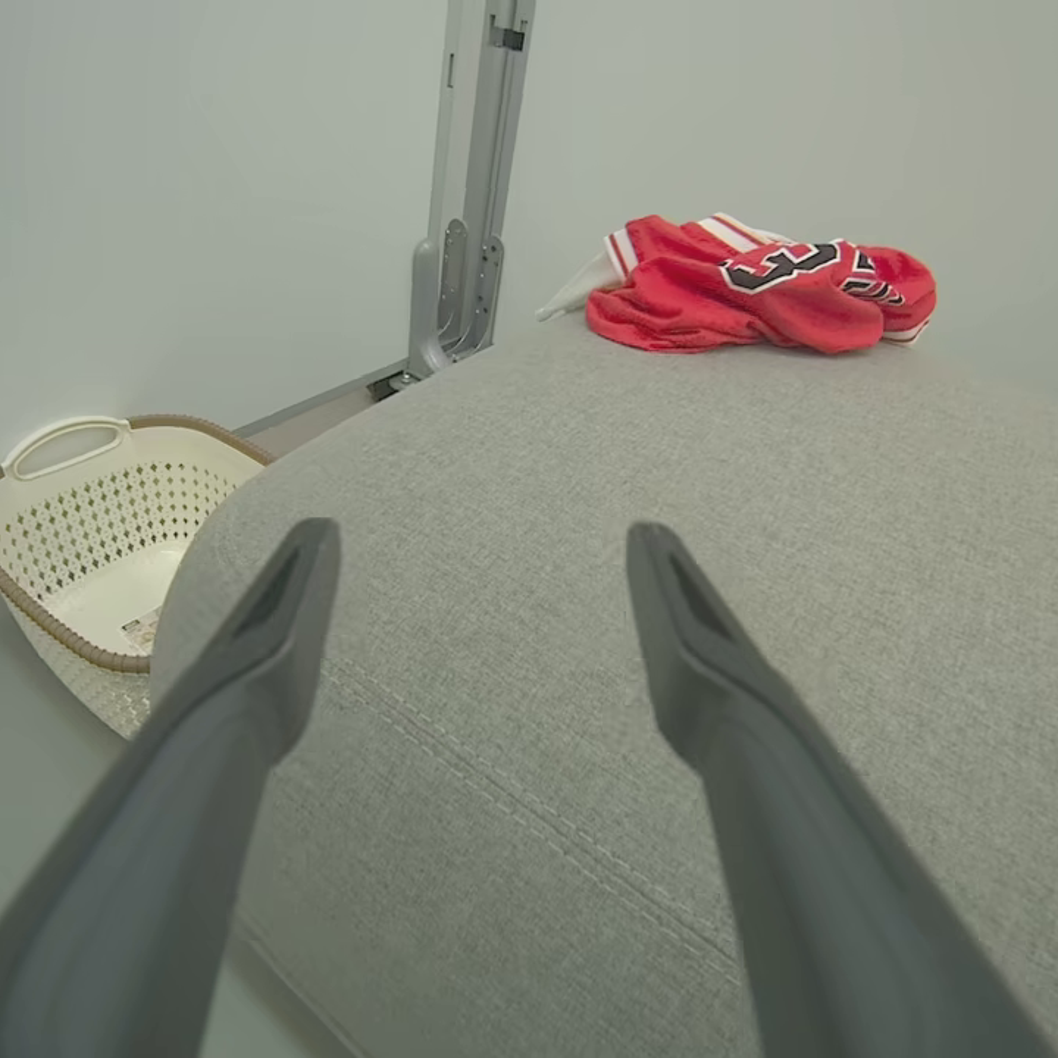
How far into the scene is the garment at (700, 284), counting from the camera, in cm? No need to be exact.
Around 47 cm.

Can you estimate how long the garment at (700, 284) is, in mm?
Around 255 mm.

